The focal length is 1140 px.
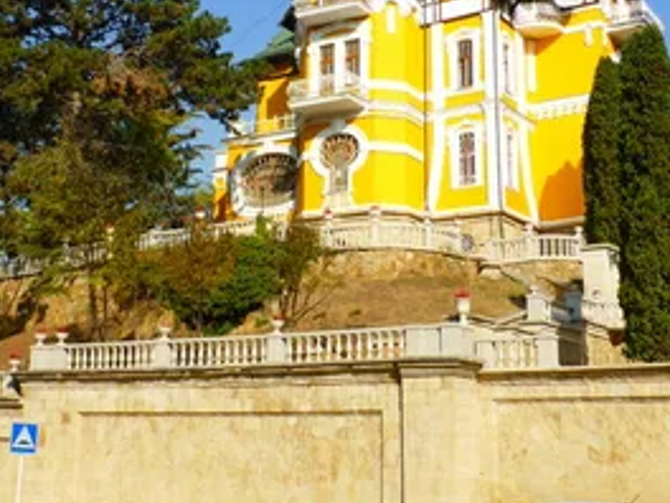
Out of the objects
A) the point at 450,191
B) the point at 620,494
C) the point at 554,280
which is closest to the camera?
the point at 620,494

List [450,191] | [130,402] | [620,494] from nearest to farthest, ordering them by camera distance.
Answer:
[620,494] < [130,402] < [450,191]

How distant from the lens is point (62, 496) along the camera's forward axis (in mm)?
26388

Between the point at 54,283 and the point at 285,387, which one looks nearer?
the point at 285,387

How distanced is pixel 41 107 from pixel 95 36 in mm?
3827

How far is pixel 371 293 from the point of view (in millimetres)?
36491

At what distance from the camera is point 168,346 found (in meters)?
26.0

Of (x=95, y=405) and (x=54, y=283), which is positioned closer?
(x=95, y=405)

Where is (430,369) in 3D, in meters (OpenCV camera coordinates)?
(1.81, 2.23, 22.25)

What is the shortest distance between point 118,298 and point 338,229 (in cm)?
772

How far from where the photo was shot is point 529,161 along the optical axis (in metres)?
48.8

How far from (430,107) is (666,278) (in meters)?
24.8

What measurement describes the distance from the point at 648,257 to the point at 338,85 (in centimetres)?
2476

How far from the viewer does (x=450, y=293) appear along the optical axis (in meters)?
35.7

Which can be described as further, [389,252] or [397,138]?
[397,138]

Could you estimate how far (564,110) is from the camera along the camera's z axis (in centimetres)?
4838

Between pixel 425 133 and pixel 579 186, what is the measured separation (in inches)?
269

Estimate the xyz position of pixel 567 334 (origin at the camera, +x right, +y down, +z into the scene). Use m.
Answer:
(5.50, 1.92, 27.62)

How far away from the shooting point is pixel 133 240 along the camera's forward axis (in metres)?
36.0

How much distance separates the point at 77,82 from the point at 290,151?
11.9 metres

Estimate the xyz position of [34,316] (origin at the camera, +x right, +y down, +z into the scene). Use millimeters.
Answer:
(-11708, 2496, 44236)

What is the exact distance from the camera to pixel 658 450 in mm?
20956

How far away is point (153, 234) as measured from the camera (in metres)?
41.8
